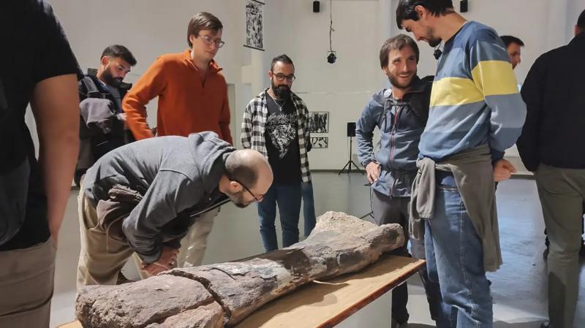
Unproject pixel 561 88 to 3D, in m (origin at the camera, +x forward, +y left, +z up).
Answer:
(2.20, -1.37, 0.39)

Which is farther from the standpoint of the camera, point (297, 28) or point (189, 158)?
point (297, 28)

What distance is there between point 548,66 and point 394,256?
4.14 feet

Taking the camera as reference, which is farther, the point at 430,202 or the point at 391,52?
the point at 391,52

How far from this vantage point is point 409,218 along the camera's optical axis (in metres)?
2.12

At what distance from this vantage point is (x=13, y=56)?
82 centimetres

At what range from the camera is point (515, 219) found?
5.07 m

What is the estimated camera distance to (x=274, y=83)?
3041mm

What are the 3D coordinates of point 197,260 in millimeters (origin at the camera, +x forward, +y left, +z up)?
(2498, 552, -559)

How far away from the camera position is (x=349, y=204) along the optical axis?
18.9ft

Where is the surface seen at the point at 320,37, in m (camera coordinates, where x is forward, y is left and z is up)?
(9.34, -0.61, 2.74)

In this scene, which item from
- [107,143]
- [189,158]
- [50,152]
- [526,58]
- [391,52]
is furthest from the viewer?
[526,58]

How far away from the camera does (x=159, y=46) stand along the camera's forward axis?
7336mm

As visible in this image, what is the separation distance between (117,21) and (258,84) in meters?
2.85

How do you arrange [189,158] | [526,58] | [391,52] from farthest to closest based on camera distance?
[526,58]
[391,52]
[189,158]

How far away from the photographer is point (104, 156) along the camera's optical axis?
1866 millimetres

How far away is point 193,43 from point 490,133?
1.64 meters

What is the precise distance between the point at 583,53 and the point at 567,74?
0.43 ft

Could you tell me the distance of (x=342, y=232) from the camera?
214cm

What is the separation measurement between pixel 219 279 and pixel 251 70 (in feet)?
24.8

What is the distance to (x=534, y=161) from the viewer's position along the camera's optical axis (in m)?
2.30

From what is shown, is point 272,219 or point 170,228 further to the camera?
point 272,219

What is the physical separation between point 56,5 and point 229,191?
224 inches
